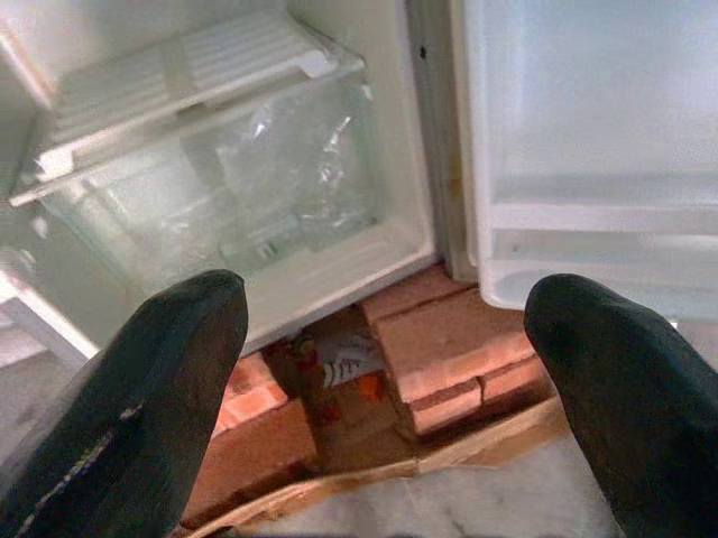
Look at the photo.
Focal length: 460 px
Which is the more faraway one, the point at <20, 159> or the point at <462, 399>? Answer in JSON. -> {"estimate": "point at <462, 399>"}
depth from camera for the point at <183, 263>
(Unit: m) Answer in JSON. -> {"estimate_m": 0.567}
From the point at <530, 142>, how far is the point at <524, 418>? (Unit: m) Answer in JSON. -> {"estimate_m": 0.369}
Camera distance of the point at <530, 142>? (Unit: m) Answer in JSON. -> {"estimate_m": 0.404}
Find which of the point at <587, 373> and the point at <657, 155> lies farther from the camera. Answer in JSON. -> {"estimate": "point at <657, 155>"}
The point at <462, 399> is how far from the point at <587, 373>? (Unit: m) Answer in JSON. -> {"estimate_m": 0.528}
